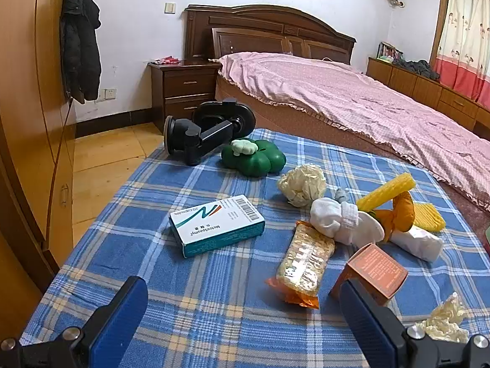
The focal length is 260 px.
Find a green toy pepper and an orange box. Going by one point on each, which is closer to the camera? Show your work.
Green toy pepper: pixel (268, 158), depth ≈ 36.5 cm
Orange box: pixel (377, 270), depth ≈ 19.0 cm
Comparison: 19.0 < 36.5
Closer to the camera: orange box
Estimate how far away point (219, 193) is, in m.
0.326
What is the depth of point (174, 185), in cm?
33.1
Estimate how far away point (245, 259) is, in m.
0.246
